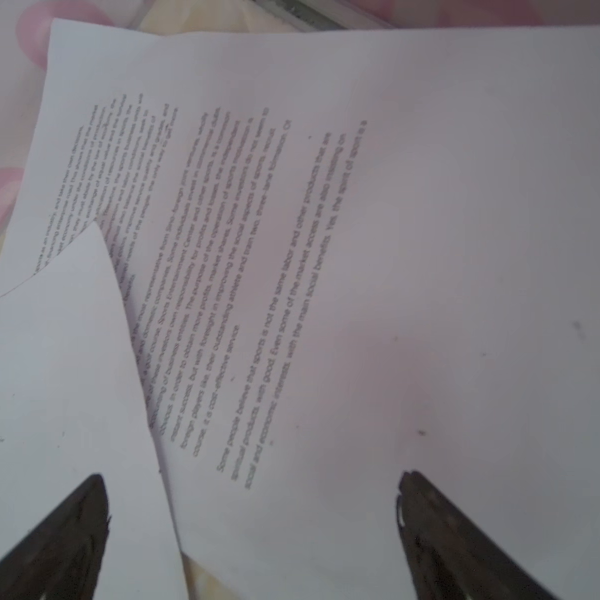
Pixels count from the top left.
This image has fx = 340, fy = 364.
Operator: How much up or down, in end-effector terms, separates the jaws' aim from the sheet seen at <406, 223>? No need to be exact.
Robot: 0.06 m up.
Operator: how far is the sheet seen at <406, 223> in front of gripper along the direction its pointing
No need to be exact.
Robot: 0.06 m.
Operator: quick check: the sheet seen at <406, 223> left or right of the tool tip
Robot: Right.
